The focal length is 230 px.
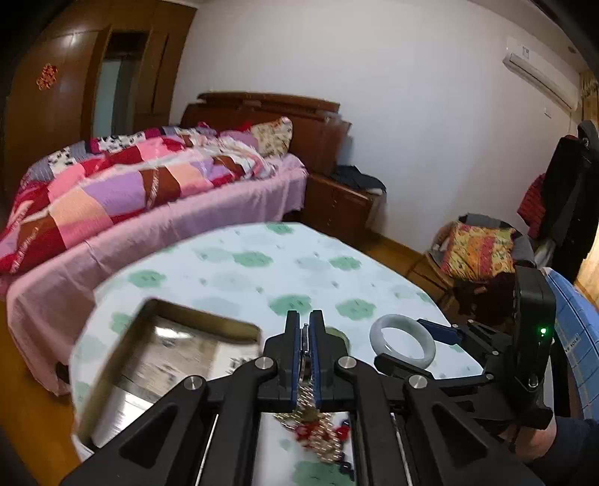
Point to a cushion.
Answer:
(475, 250)

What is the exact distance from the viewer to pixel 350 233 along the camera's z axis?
5.517 ft

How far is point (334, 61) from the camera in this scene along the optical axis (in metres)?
1.571

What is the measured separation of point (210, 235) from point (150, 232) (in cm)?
46.4

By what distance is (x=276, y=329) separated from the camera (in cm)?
30.0

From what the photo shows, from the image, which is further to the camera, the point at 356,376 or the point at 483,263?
the point at 483,263

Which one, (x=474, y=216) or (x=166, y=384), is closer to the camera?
(x=166, y=384)

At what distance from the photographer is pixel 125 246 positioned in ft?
2.091

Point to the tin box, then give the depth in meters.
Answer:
(150, 310), 0.235 meters

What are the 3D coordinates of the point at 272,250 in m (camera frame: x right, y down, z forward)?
(-0.053, 0.014, 0.449)

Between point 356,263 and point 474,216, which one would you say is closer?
point 356,263

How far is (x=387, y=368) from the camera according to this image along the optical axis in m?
0.163

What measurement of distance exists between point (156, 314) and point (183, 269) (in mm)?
111

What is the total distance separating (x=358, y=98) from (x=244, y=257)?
72.62 inches

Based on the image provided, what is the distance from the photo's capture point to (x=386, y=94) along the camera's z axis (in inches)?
59.41

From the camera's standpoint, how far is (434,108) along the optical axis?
4.504ft

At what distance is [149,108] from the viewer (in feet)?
7.623

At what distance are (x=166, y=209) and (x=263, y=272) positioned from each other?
67.6 cm

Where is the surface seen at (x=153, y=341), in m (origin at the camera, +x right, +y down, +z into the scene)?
(-0.180, 0.117, 0.222)
